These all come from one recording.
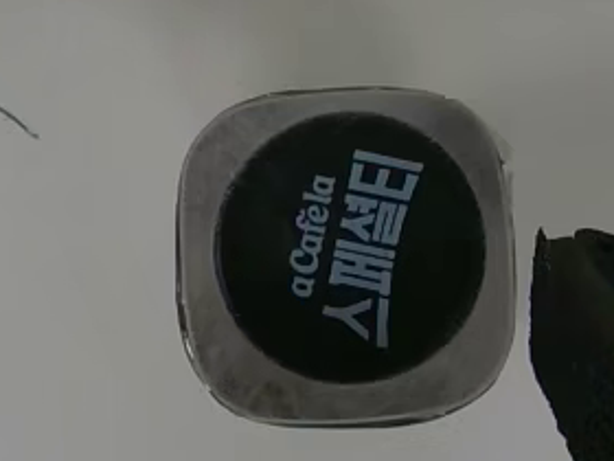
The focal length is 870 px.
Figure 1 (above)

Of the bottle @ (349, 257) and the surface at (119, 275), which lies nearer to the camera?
the bottle @ (349, 257)
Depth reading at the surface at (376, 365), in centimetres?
12.0 centimeters
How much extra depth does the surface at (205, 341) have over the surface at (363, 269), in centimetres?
4.0 centimeters
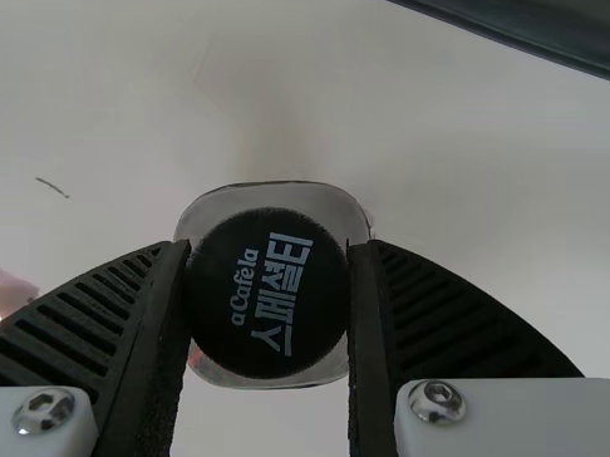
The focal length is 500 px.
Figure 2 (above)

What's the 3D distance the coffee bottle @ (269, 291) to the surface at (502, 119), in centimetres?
24.1 centimeters
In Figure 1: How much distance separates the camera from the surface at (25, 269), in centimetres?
28.9 centimeters
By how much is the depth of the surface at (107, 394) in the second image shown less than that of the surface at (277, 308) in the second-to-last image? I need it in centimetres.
4.8 centimeters
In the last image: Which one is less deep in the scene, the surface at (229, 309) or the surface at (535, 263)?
the surface at (229, 309)
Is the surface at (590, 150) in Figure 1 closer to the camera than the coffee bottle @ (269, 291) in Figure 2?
nope
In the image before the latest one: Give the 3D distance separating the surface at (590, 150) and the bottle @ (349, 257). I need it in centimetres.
18.8 centimeters
